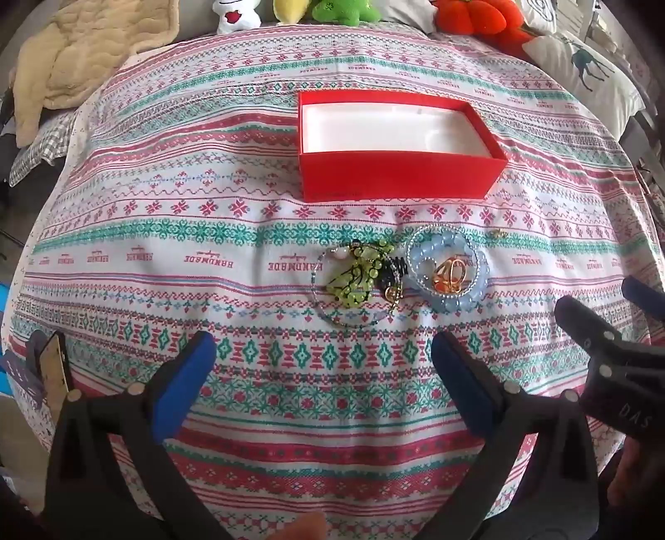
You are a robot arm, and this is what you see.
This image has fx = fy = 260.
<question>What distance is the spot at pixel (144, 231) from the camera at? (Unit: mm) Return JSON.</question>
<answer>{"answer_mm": 185}</answer>
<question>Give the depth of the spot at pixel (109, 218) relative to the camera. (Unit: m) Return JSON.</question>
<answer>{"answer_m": 0.189}</answer>
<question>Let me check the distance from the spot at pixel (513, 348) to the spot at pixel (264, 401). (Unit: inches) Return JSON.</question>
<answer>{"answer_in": 7.1}</answer>
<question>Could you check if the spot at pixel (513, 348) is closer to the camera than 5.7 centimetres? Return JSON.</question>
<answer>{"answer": false}</answer>
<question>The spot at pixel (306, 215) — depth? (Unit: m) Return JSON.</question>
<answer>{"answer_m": 0.206}</answer>
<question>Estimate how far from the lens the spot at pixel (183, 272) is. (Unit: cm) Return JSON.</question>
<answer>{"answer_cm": 18.0}</answer>
